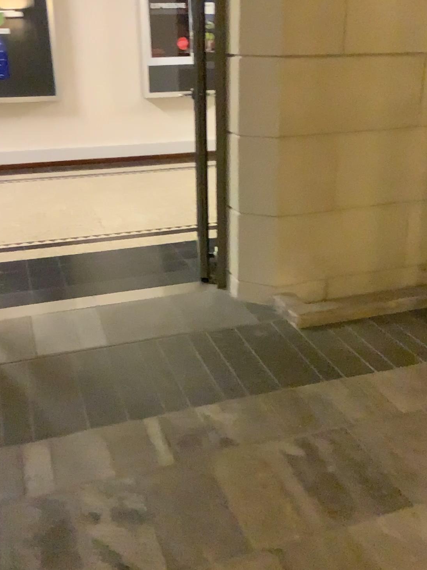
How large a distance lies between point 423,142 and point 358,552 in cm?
232

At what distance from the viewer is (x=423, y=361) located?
2865 millimetres

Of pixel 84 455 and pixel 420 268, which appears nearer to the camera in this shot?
pixel 84 455

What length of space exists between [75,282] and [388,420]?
2092 mm

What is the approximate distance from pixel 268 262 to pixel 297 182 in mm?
452

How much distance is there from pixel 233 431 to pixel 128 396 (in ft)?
1.61

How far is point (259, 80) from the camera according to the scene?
9.91ft

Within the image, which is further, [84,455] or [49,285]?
[49,285]

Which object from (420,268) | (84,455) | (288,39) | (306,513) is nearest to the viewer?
(306,513)

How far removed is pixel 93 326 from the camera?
10.5 ft

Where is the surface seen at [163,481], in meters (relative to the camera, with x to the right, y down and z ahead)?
(-0.17, 0.66, 2.13)

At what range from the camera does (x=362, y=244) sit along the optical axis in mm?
3488

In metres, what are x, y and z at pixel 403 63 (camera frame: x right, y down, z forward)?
(0.98, -1.15, 3.15)

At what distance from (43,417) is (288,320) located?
1349 millimetres

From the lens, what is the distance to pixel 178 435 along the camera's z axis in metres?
2.36

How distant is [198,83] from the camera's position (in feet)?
11.1

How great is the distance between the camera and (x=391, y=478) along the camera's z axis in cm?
213

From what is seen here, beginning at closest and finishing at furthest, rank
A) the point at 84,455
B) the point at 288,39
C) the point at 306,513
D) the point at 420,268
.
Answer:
the point at 306,513 → the point at 84,455 → the point at 288,39 → the point at 420,268

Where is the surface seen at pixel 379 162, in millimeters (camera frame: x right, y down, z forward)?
(903, -664, 3333)

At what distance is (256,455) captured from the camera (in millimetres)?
2254

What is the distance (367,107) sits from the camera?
318 cm

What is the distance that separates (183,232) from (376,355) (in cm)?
216

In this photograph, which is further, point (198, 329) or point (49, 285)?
point (49, 285)
